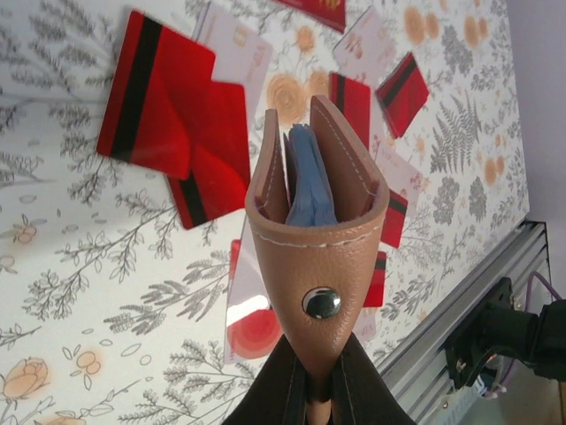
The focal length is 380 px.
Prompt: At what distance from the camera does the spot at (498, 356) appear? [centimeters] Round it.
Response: 52 centimeters.

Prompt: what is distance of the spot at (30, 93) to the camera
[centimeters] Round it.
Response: 20 centimeters.

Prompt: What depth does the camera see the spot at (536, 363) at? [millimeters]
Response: 424 millimeters.

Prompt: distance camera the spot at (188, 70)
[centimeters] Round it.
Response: 24 centimeters.

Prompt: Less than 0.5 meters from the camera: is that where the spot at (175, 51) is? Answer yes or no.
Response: Yes.

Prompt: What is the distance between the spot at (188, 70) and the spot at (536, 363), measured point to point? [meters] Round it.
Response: 0.48 meters.

